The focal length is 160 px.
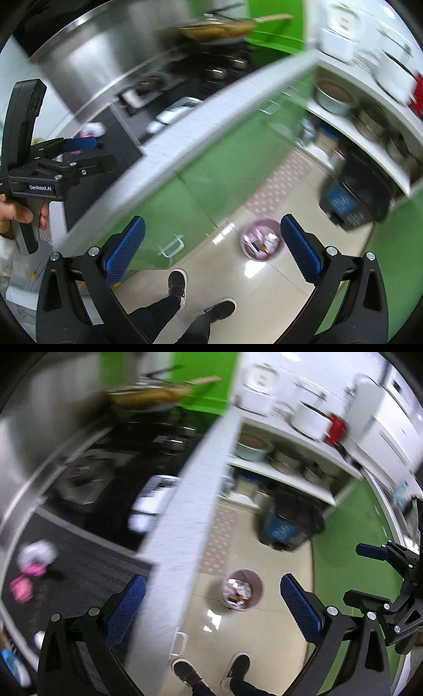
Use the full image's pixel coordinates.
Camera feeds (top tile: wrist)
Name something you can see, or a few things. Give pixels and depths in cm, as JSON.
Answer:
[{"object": "blue-and-black bin", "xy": [343, 201], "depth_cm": 66.6}]

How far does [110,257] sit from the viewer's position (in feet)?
0.20

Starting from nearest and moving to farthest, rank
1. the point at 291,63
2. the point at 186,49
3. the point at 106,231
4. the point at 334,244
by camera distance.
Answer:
the point at 106,231, the point at 291,63, the point at 186,49, the point at 334,244

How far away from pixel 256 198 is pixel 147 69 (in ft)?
3.20

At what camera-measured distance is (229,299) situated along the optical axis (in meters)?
0.73

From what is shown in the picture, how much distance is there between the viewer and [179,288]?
2.540ft

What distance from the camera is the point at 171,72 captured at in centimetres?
54.2

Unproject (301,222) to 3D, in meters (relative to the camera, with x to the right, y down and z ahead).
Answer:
(0.573, 0.328, 0.893)

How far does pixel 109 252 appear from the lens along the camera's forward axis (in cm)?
6.6

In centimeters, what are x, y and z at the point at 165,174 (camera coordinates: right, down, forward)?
(-9.5, 0.7, 32.7)

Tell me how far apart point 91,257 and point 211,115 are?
1.190 feet

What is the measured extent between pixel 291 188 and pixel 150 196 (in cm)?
96.6

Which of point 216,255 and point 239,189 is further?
point 216,255

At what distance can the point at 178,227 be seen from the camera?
56.6 cm

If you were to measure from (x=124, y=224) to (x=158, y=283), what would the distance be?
0.82 metres

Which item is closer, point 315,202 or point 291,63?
point 291,63

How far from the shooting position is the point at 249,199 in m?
1.04

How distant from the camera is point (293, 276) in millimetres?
731
